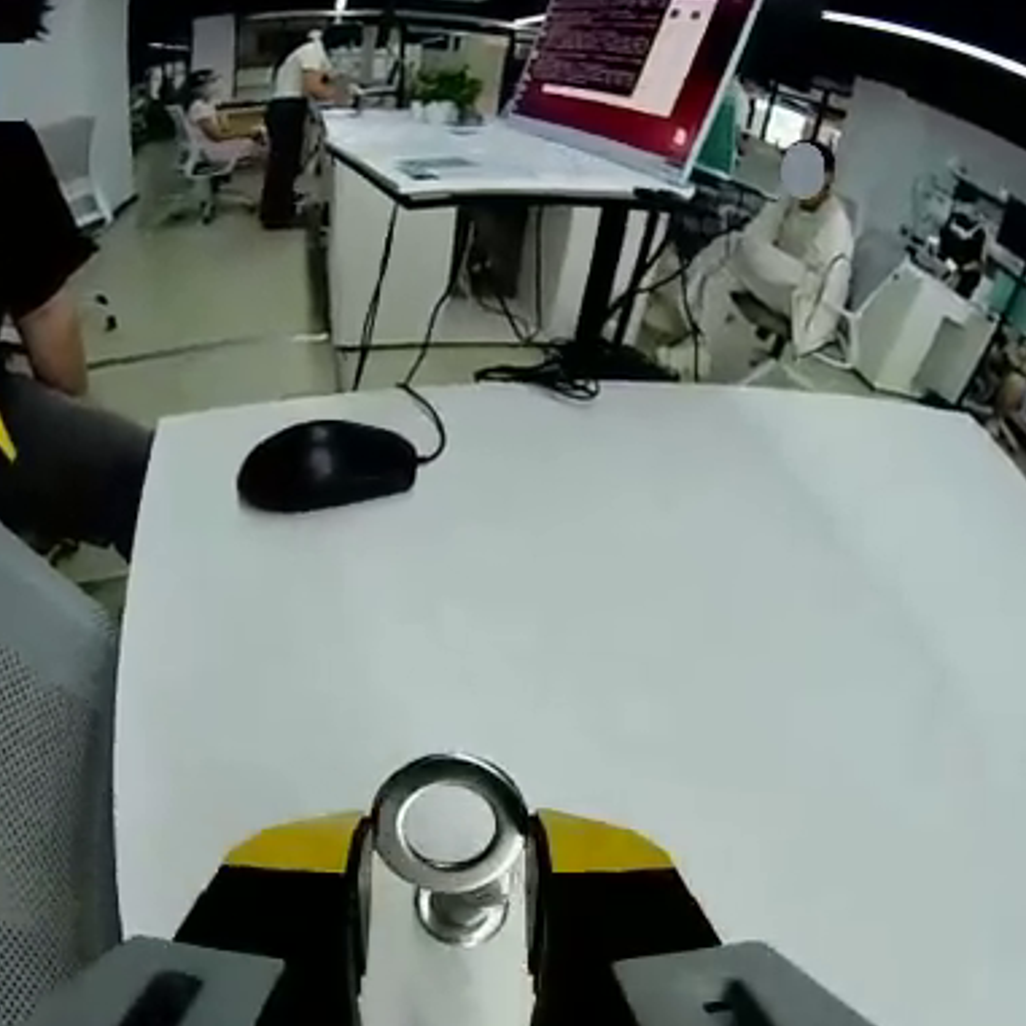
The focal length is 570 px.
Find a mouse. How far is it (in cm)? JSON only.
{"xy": [327, 461], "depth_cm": 33.6}
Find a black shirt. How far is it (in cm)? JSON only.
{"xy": [4, 235], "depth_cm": 50.5}
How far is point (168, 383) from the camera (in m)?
1.842
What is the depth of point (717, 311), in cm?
192.7
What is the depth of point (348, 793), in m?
0.233
